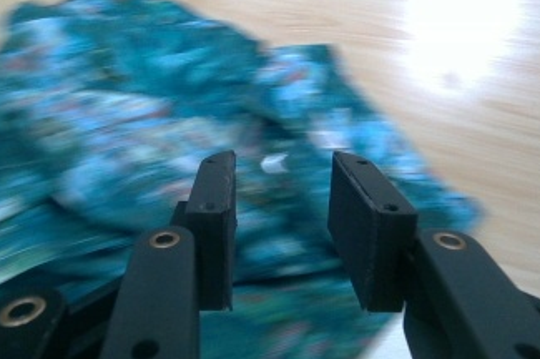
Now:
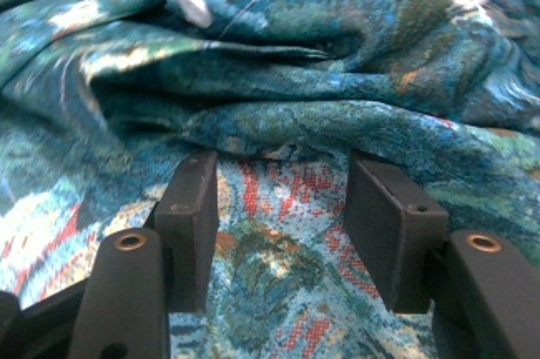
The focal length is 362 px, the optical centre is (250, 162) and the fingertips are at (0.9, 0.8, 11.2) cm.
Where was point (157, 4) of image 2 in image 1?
[50, 195]
